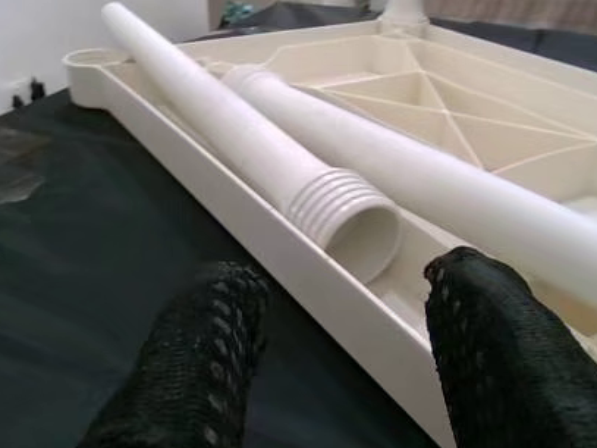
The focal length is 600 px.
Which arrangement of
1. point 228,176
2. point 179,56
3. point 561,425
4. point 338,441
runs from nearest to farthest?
point 561,425 < point 338,441 < point 228,176 < point 179,56

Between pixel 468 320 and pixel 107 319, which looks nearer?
pixel 468 320

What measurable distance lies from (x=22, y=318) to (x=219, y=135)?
0.428ft

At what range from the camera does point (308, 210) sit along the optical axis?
9.11 inches

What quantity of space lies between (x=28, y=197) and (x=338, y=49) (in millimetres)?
291

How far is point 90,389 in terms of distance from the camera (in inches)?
8.14

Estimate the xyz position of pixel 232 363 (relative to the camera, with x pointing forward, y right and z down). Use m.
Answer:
(0.072, -0.008, 0.017)

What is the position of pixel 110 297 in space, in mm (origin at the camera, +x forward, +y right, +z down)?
(254, -81, 32)

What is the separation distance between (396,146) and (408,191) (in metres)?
0.025

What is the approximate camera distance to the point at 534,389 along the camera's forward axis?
0.203 ft

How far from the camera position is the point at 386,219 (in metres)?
0.237

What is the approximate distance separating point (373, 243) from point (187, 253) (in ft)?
0.311

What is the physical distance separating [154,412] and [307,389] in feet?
0.512

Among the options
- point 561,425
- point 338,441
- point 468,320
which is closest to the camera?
point 561,425

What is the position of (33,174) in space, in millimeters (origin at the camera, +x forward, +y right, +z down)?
(354, -158, -30)

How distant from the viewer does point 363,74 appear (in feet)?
1.709

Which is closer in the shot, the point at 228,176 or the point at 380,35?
the point at 228,176

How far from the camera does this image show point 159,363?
6.6 centimetres

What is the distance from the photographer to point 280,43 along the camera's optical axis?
0.498 metres

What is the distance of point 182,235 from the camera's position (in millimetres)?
299

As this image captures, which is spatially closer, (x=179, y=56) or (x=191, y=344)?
(x=191, y=344)

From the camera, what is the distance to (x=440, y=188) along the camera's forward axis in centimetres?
24.3

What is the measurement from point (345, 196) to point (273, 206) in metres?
0.038
